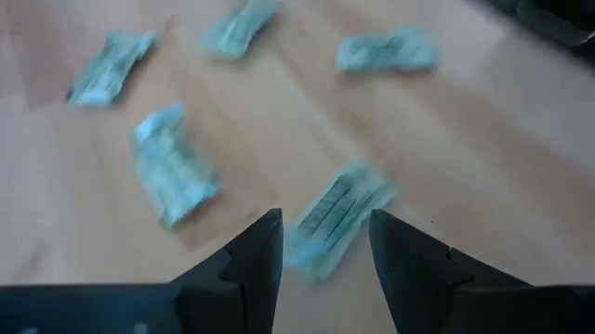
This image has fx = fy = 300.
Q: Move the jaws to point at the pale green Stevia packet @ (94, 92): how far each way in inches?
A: The move is 4.9 in left and 1.5 in up.
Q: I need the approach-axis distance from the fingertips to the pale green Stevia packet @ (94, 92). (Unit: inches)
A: That'd be 2.9 in.
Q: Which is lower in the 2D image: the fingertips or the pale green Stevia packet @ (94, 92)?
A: In the 2D image, the fingertips appear lower than the pale green Stevia packet @ (94, 92).
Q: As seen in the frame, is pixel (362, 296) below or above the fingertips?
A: In the frame, pixel (362, 296) is below the fingertips.
